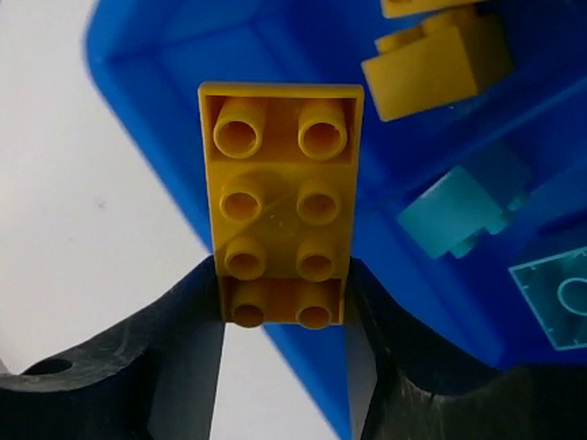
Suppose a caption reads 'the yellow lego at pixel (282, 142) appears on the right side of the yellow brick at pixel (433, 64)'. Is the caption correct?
no
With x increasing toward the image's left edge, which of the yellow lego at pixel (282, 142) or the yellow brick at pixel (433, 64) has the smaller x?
the yellow brick
